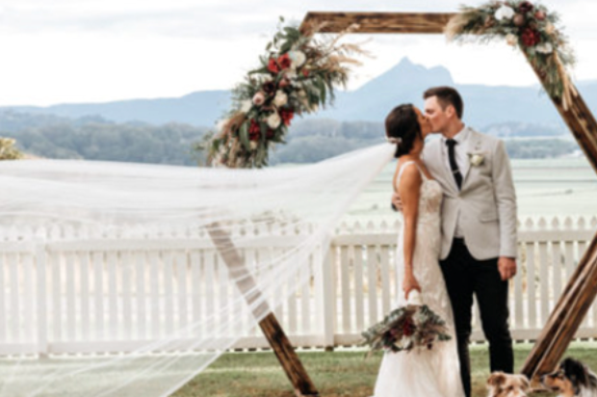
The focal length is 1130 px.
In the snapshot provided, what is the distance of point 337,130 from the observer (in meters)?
37.3

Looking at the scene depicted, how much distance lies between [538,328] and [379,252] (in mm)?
1685

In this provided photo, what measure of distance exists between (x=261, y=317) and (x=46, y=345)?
49.3 inches

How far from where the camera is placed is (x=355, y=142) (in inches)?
371

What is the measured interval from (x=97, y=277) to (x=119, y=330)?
275 centimetres

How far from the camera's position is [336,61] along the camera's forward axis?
7983 millimetres

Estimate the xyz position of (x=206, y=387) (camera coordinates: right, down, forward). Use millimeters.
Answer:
(-708, 1471, 9011)

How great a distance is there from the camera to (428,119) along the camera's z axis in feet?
23.0

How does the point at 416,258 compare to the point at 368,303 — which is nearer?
the point at 416,258

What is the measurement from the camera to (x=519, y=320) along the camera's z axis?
10569 millimetres

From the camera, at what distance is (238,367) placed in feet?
32.7

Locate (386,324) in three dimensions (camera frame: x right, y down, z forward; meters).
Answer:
(0.53, 0.75, 6.78)

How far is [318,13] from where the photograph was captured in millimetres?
7960

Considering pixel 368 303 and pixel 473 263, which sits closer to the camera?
pixel 473 263

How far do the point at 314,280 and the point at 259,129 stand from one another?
295 cm

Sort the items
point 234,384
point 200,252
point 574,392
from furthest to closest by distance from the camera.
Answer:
point 234,384 → point 200,252 → point 574,392

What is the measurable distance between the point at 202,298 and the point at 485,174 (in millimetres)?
1897

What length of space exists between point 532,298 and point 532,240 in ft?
1.90

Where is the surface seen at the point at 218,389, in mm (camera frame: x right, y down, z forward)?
(-614, 1475, 8931)

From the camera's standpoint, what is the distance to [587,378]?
6439 millimetres

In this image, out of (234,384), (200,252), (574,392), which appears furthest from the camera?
(234,384)

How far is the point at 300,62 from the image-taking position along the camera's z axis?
7855 millimetres

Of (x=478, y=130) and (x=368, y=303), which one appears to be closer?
(x=478, y=130)
